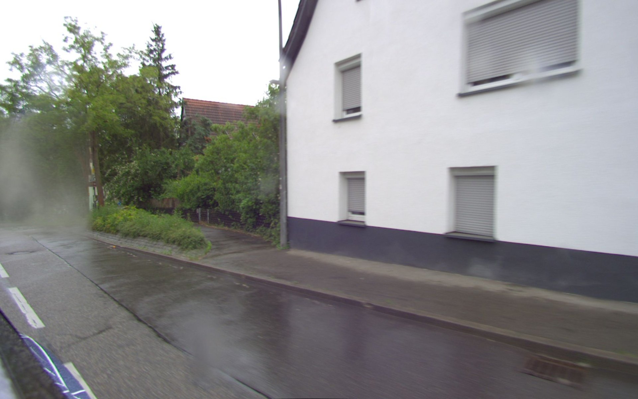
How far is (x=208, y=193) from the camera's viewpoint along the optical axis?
689 inches

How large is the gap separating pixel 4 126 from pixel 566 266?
24732 millimetres

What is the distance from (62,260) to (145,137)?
61.8 ft

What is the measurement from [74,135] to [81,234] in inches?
274

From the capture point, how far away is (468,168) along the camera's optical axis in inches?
211

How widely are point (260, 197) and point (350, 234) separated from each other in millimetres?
4139

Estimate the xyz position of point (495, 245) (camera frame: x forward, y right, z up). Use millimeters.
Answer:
(5037, 2758, -693)

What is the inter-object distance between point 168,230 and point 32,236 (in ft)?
46.2

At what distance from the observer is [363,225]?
7.04 m

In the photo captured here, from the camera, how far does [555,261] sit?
441 centimetres

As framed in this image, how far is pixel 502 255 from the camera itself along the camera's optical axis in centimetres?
491

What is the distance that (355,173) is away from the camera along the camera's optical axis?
7.13 metres

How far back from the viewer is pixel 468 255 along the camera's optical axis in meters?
5.30

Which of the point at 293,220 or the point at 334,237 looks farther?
the point at 293,220

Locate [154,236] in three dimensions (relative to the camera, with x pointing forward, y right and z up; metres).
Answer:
(10.71, -5.17, -1.21)

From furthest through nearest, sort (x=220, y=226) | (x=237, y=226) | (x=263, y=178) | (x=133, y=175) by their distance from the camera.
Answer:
(x=133, y=175) → (x=220, y=226) → (x=237, y=226) → (x=263, y=178)

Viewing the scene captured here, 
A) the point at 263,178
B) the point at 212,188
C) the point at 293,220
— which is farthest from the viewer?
the point at 212,188

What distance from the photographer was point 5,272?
7821 mm

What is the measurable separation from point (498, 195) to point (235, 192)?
10992mm

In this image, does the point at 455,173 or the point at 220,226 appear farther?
the point at 220,226

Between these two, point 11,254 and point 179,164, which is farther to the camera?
point 179,164

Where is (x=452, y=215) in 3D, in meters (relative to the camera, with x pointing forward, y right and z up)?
(5.54, 2.31, -0.28)

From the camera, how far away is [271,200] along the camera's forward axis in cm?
1008
